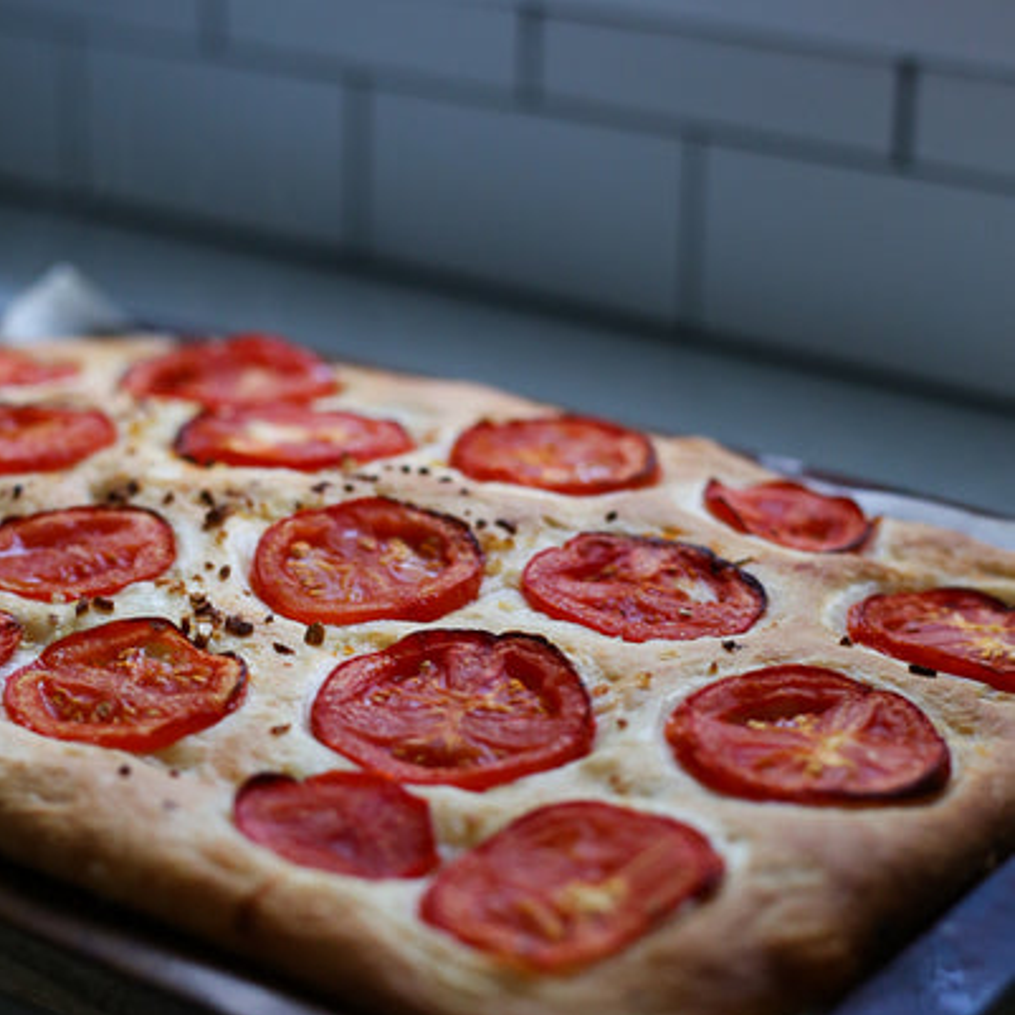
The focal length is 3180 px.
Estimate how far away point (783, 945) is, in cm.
66.0
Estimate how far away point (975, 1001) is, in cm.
65.2
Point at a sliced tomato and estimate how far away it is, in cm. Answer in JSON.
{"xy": [570, 884], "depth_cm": 67.1}
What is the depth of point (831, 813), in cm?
69.1
